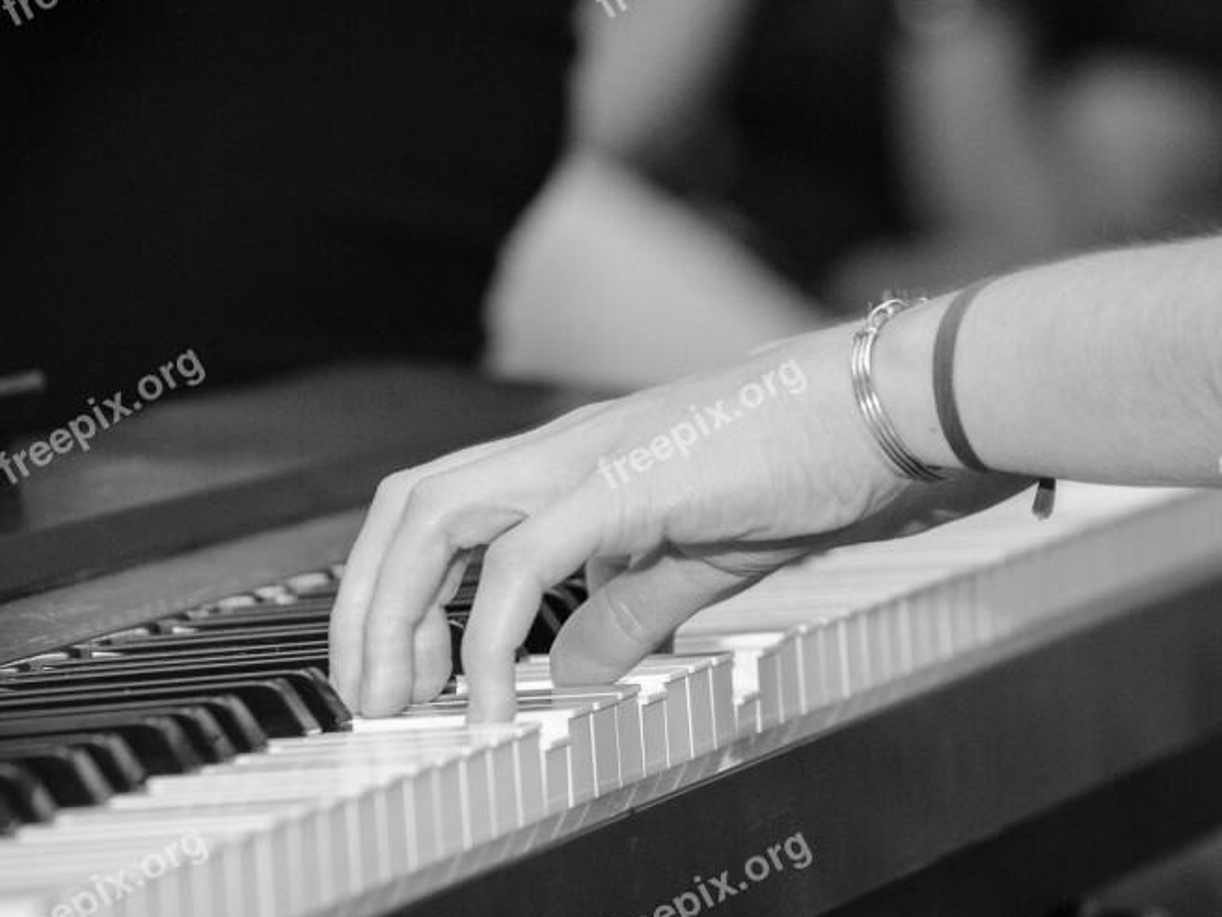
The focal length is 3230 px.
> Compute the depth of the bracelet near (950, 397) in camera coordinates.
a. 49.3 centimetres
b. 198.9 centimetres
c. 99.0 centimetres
c
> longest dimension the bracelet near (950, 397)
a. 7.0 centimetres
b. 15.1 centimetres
a
